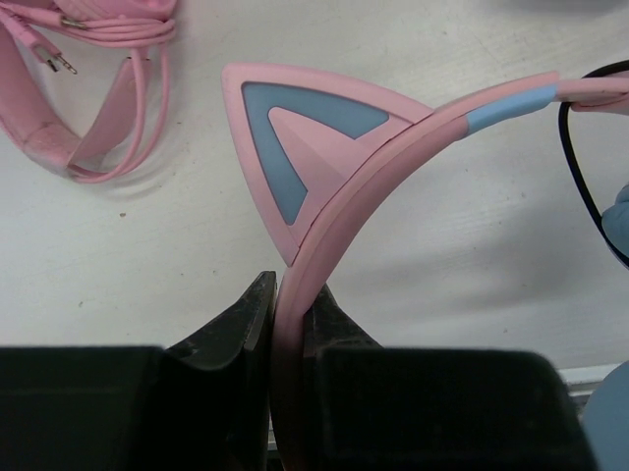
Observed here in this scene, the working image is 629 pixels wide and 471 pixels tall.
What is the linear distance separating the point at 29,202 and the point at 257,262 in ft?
0.827

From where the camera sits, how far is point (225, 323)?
0.095 metres

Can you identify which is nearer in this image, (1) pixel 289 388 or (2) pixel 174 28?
(1) pixel 289 388

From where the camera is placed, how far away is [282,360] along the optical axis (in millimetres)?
101

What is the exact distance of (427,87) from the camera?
264mm

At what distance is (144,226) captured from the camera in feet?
1.167

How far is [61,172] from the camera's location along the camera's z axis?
317mm

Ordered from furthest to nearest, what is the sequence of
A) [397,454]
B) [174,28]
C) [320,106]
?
[174,28]
[320,106]
[397,454]

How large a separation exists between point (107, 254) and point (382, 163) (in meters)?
0.355

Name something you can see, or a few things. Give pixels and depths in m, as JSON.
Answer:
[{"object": "pink headband", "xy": [393, 167], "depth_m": 0.096}]

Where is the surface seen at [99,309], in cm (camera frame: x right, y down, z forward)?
(-21.5, 7.3, 39.6)

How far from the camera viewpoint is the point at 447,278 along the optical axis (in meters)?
0.291

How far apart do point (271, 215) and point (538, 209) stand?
234 millimetres

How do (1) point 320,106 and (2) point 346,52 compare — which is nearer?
(1) point 320,106

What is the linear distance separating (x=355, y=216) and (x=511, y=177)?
0.211 meters

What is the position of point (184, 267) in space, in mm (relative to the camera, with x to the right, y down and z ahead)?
(-113, 26, 355)

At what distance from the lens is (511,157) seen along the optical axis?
0.852 feet

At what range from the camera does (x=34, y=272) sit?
40.9 centimetres
